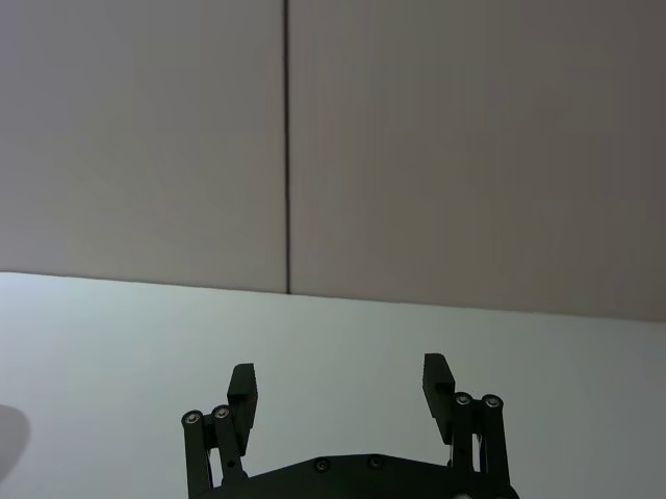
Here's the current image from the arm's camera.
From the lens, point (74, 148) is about 40.3 centimeters away.
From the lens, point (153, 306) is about 44.1 centimeters away.
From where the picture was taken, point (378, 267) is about 43.6 centimeters away.
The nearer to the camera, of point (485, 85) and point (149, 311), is point (485, 85).
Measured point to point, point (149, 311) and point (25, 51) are 26.5 centimeters apart.
